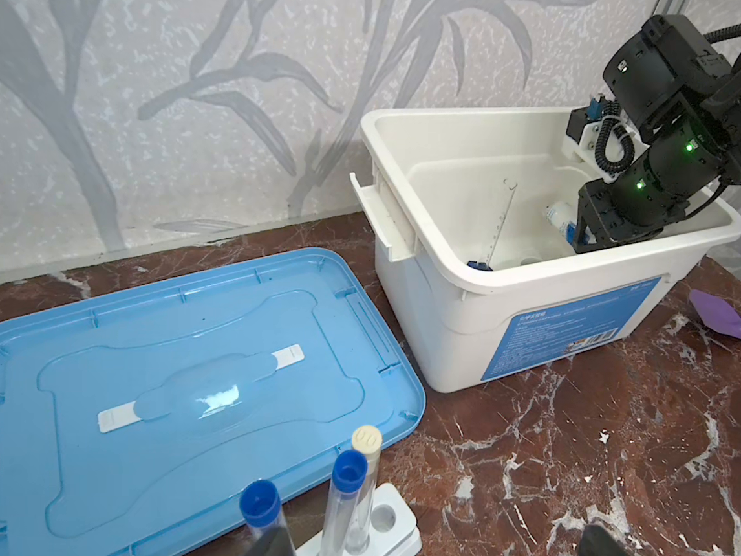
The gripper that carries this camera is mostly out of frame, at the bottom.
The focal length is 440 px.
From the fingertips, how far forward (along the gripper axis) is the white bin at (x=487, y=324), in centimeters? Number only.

24.3

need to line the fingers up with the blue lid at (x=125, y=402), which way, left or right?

left

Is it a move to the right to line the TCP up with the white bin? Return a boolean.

True

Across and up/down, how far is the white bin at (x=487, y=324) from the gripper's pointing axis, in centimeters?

4.5 right and 8.4 down

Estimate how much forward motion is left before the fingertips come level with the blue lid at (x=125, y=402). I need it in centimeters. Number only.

23.2

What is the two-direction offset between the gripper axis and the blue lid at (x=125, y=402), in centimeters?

25.6 left and 14.6 down

